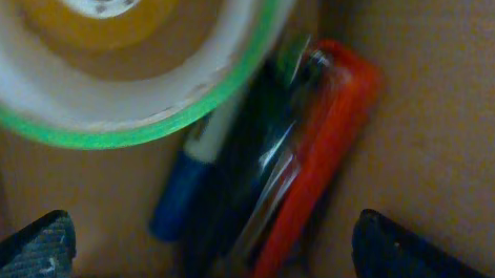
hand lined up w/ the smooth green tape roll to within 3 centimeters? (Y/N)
N
